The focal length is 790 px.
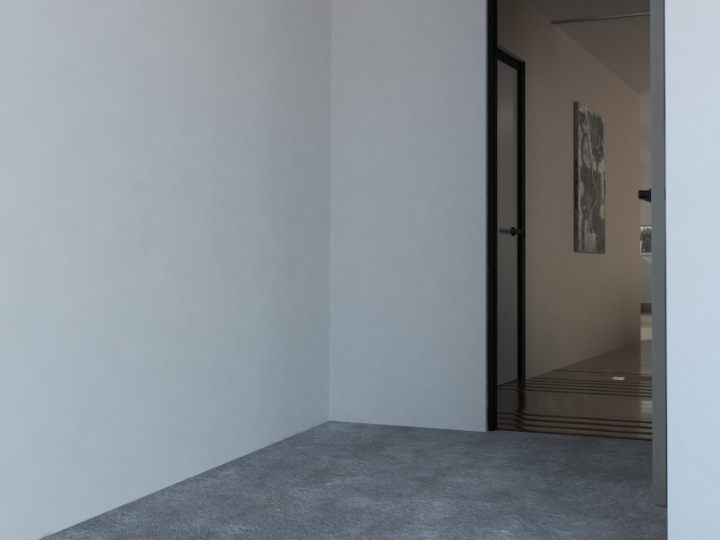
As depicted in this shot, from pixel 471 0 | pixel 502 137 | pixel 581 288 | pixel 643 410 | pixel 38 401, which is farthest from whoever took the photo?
pixel 581 288

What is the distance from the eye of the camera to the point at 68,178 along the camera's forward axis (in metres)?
2.27

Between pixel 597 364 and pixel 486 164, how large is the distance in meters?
2.93

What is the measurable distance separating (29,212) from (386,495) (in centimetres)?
134

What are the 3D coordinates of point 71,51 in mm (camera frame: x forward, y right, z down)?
(2277, -805, -615)

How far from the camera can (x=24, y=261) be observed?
2.14m

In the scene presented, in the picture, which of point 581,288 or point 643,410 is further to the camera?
point 581,288

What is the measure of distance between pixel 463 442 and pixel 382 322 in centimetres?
71

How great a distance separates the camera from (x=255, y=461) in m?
3.01

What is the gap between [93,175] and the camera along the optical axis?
2.36m

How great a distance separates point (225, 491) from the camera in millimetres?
2618

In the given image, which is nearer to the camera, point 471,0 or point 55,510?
point 55,510

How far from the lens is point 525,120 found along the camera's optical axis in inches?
200

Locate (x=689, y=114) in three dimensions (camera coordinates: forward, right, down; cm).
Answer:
(174, 76, -36)

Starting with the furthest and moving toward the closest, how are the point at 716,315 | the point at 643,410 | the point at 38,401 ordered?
the point at 643,410, the point at 38,401, the point at 716,315

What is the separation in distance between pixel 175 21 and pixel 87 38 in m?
0.44

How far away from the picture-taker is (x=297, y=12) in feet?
11.4

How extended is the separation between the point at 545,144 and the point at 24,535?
4.19 m

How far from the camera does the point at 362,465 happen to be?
2919 mm

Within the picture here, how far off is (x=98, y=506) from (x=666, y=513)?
5.47ft

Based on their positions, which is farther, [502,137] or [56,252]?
[502,137]

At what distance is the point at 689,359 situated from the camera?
1.75m

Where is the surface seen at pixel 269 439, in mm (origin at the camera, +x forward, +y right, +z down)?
(3281, -365, 691)
